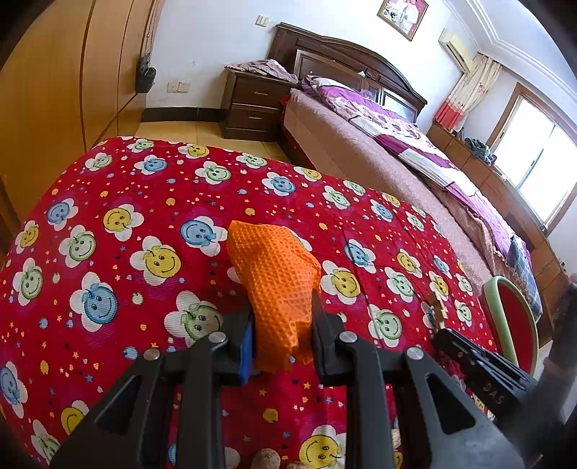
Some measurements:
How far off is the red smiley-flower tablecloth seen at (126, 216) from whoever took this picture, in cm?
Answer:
14.9 cm
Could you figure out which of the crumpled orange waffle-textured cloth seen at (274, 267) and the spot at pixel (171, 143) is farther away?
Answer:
the spot at pixel (171, 143)
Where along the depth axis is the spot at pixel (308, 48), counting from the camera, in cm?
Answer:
130.0 cm
